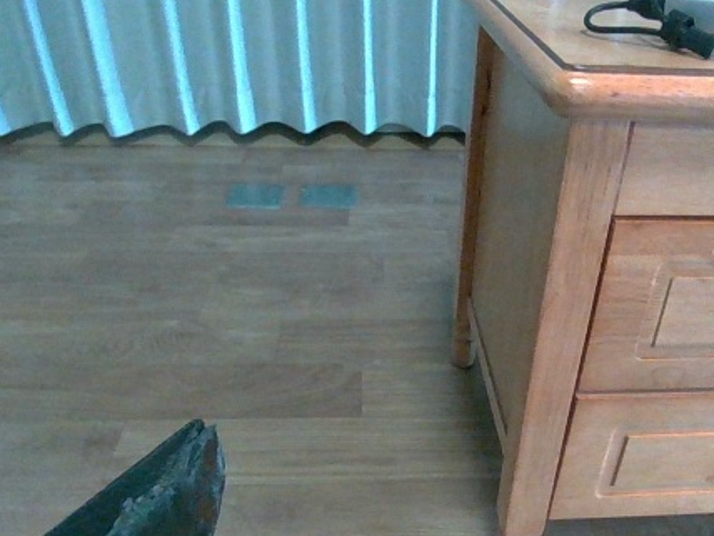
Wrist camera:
In which direction and by how much should the end effector translate sideways to align with the drawer at (708, 303) (centimetres)? Write numbers in words. -> right twenty centimetres
By how much should the gripper move forward to bring its tips level with the drawer at (708, 303) (centimetres)? Write numbers in words. -> thirty-four centimetres
